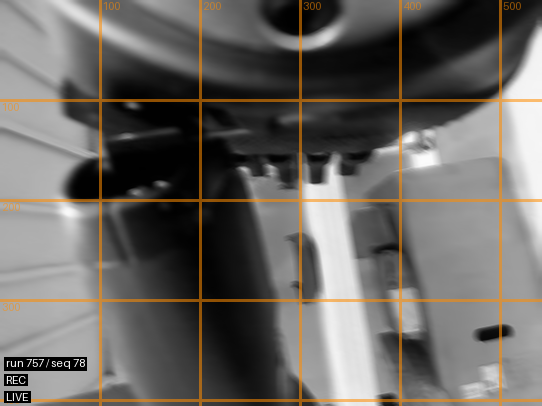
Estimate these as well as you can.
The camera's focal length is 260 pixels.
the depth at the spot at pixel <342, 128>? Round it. About 7 centimetres
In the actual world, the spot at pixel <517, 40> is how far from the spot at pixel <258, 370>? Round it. About 9 centimetres
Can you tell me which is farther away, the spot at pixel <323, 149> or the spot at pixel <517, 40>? The spot at pixel <323, 149>
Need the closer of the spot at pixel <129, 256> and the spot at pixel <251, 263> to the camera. The spot at pixel <129, 256>
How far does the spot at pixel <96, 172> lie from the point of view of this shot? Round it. About 6 centimetres
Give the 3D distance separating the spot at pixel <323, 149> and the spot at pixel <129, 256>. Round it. About 6 centimetres
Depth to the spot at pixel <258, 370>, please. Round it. About 6 centimetres
